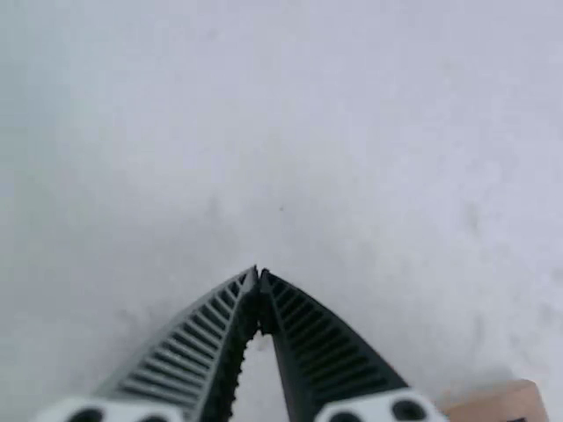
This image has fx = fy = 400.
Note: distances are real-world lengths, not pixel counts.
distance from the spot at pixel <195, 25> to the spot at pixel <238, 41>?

Looks like 1.9 centimeters.

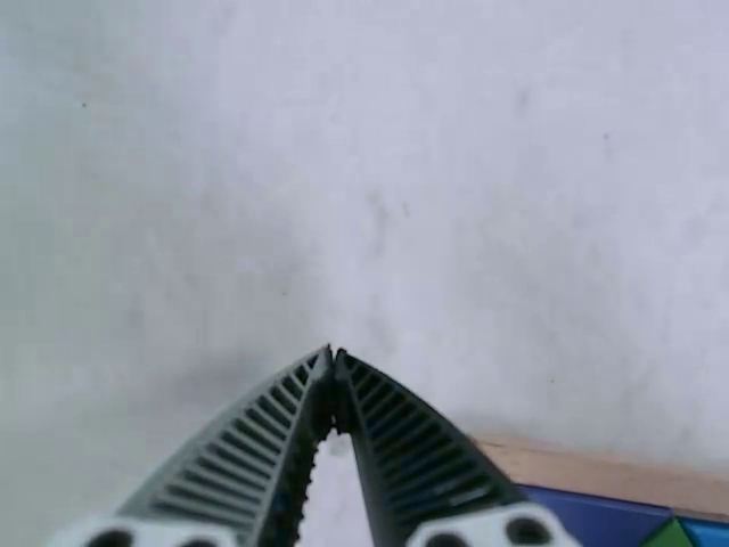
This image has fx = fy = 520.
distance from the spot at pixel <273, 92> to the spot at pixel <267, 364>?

Looks like 6.9 centimeters.

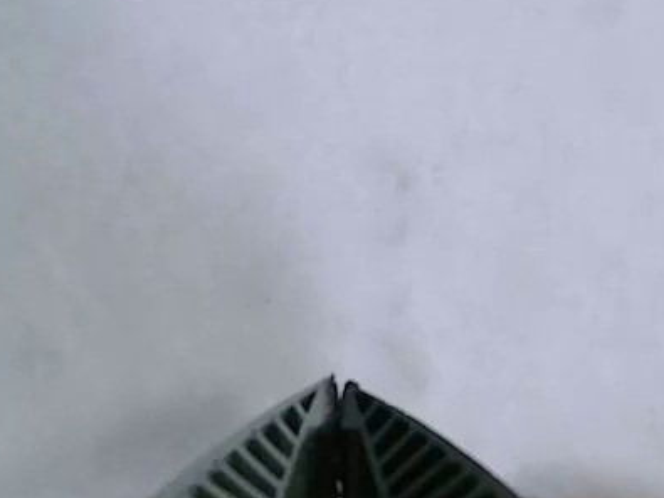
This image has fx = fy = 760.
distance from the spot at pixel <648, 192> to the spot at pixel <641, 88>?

Looks like 1.9 centimeters.

